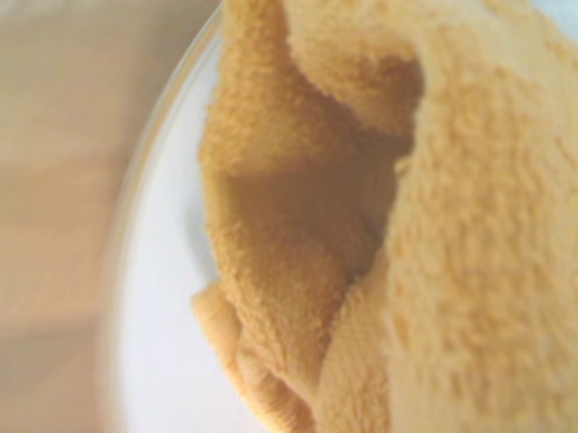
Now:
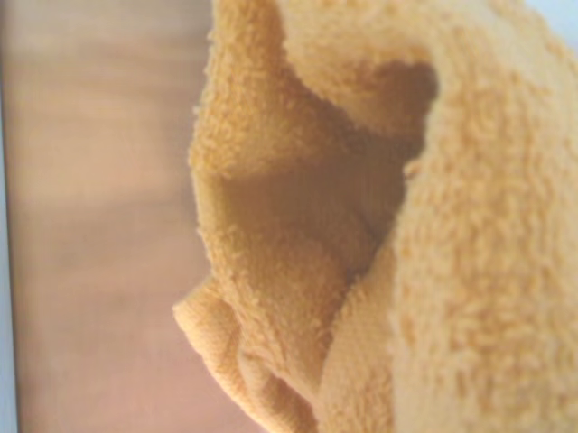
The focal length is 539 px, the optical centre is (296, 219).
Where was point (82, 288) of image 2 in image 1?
out of view
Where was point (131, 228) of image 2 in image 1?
[24, 355]
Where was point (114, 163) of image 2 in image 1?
[5, 290]
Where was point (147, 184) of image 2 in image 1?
[39, 310]
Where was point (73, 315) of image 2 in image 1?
out of view
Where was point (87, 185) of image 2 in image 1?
out of view
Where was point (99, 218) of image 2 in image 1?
out of view
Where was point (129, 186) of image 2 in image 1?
[21, 312]
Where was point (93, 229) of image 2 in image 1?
out of view
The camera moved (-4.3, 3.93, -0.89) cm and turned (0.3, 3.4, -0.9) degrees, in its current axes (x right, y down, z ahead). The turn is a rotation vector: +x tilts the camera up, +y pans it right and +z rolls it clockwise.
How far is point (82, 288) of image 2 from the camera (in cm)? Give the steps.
Match in image 1: out of view, so can't triangulate
Depth ≈ 17.1 cm
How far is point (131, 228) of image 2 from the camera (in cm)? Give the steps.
Match in image 1: (24, 355)
Lens distortion: small
Corrected for the turn = (24, 355) rotated by (-0.3, -3.4, 0.9) degrees = (-20, 358)
Parallax in x = -20 - 131 = -151 px
Pixels from centre = -20 - 296 = -316 px
Depth = (focal length × move right - pixels from centre × move ahead) / parallax = (539 × (-4.3) - (-316) × (-0.89)) / (-151) = (-2317.7 - 281.24) / (-151) = -2598.94 / (-151) = 17.2 cm
